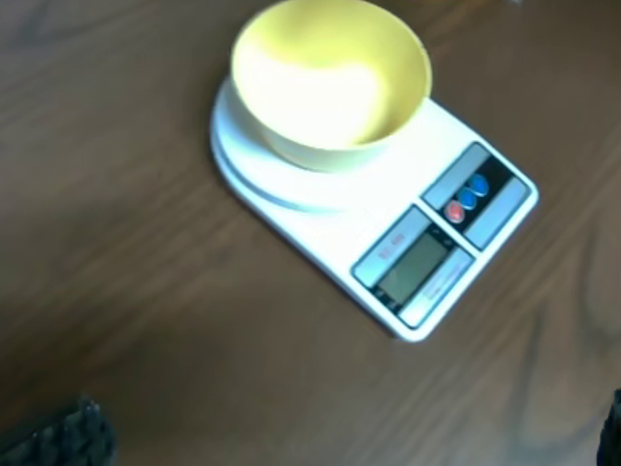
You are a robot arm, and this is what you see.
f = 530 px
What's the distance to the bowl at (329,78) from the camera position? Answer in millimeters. Approximately 367 mm
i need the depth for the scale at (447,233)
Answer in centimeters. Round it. Approximately 34 cm
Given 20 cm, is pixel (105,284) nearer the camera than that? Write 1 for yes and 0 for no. 0
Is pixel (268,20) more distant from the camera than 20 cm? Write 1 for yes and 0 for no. 1
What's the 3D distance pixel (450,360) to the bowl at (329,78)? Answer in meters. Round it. Approximately 0.21 m
